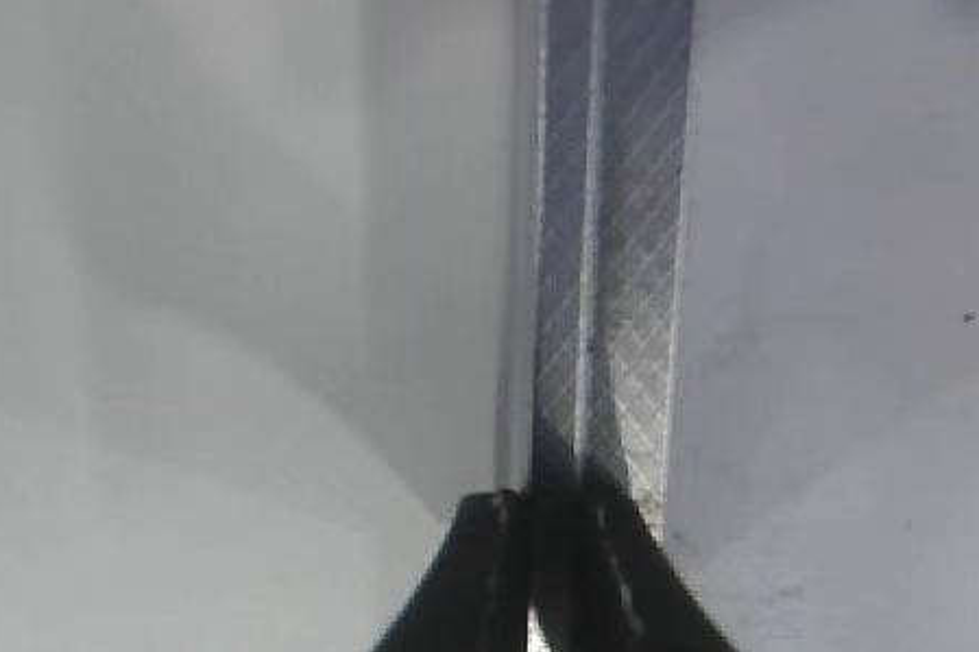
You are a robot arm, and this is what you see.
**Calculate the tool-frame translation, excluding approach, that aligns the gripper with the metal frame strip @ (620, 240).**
right 7 mm / up 41 mm

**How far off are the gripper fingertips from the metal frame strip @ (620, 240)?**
about 42 mm

